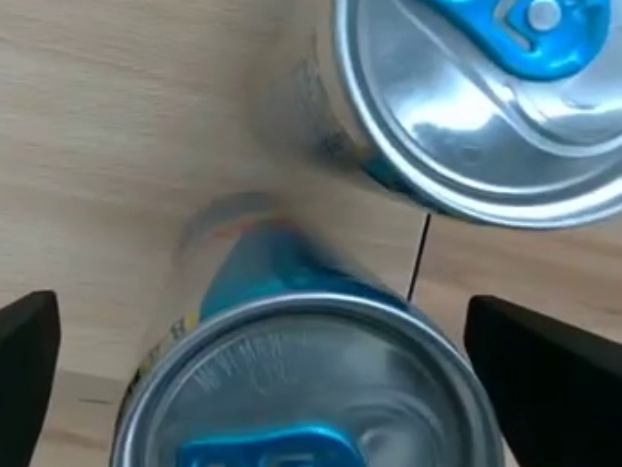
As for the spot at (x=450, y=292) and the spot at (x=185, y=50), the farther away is the spot at (x=450, y=292).
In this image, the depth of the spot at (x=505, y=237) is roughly 272 mm.
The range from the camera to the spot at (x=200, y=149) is 200 mm.
